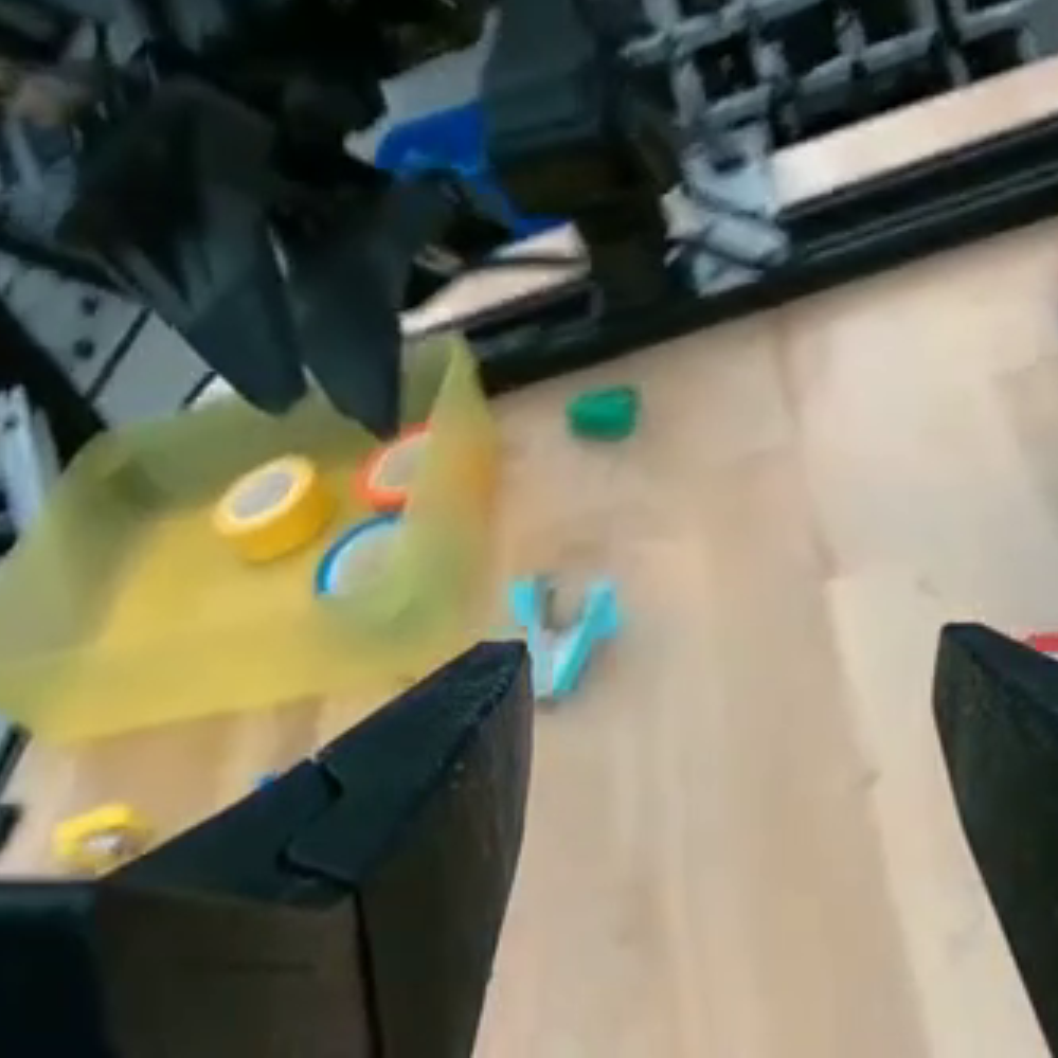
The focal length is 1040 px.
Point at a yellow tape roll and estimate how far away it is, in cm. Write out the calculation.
Position in the image: (271, 513)
Edges: (223, 535), (322, 486)
Apparent size = sqrt((322 - 223)**2 + (535 - 486)**2) = 110 px
Actual size ~ 6.0 cm
Depth = focal length * actual size / apparent size = 1040 * 6.0 / 110 = 56.7 cm
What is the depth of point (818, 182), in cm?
65.4
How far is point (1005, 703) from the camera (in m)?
0.089
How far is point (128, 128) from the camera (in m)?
0.239
